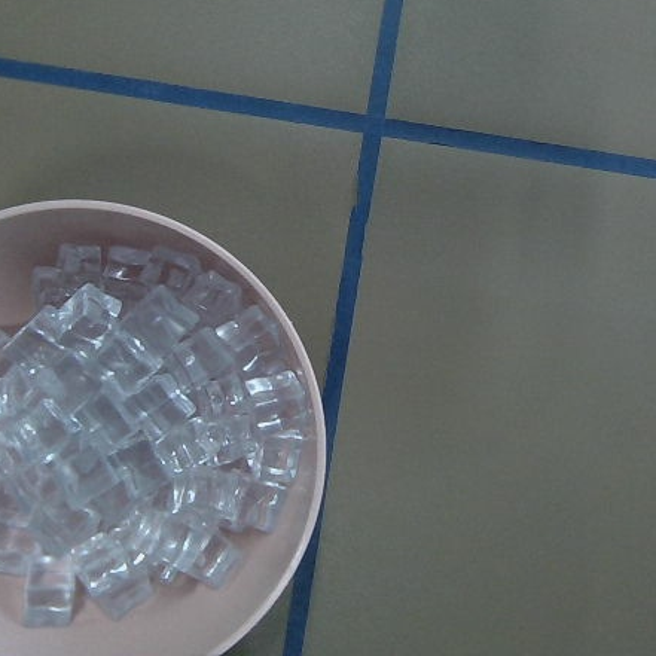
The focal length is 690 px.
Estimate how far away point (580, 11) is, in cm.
37.6
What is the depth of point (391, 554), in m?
0.375
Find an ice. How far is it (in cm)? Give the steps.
Location: (48, 589)
Edge pixels: (24, 590), (73, 593)
Size in the image = sqrt((73 - 24)**2 + (593 - 590)**2) = 49 px
Actual size ~ 2.2 cm
Distance = focal length * actual size / size in the image = 690 * 2.2 / 49 = 31.0 cm
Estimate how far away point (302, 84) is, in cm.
37.3
